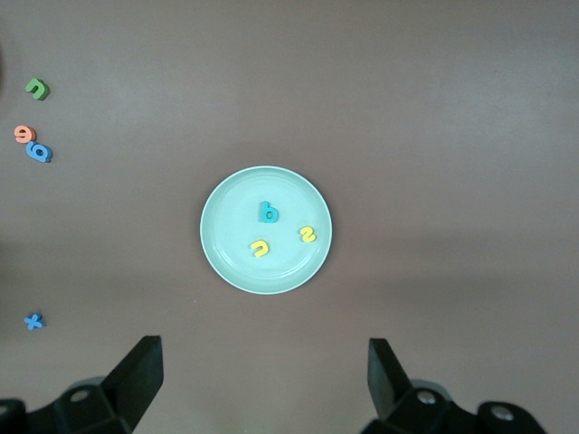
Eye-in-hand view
Q: Give me the range from the camera to point (313, 192).
1. 247 cm
2. 52 cm
3. 114 cm
A: 2. 52 cm
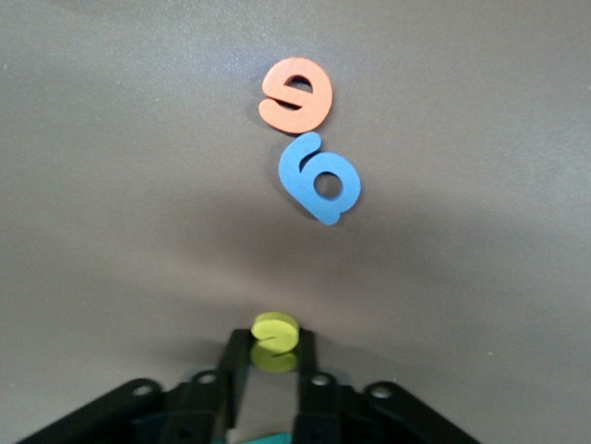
Q: Give me the range from the camera to point (145, 410).
1. 5 cm
2. 10 cm
A: 2. 10 cm
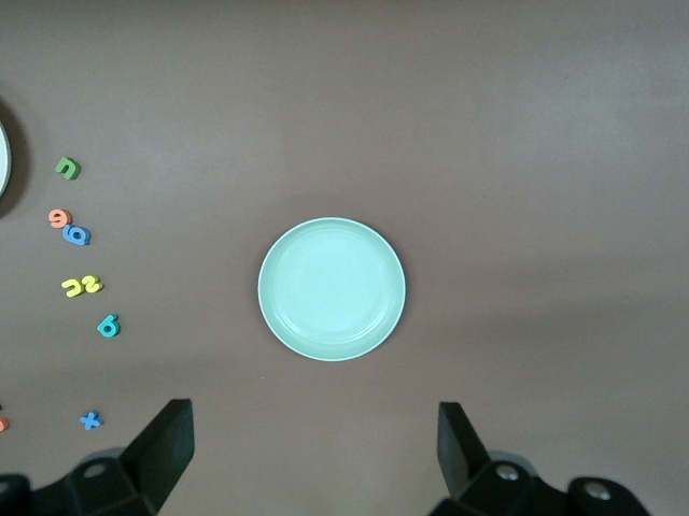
Q: Give me the range from the camera to point (242, 418).
1. 62 cm
2. 130 cm
A: 1. 62 cm
